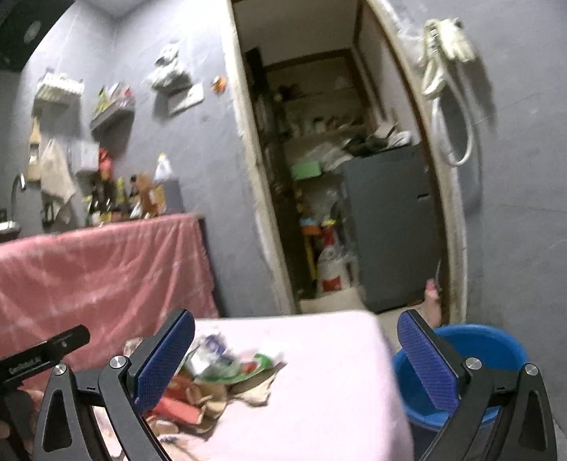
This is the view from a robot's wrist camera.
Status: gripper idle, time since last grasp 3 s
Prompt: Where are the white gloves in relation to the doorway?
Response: Hanging on the wall to its right

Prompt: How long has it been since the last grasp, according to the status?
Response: 3 seconds

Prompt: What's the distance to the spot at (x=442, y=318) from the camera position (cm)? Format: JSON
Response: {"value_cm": 90.1}

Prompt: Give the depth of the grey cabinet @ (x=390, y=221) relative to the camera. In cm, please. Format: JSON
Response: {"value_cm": 115.0}

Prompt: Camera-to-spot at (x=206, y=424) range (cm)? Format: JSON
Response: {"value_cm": 18.0}

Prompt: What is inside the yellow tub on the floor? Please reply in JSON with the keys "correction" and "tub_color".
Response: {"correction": "The tub on the floor is blue, not yellow.", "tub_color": "blue"}

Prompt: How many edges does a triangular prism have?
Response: A triangular prism has nine edges.

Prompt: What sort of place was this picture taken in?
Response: It looks like a home kitchen or dining area with plain grey walls.

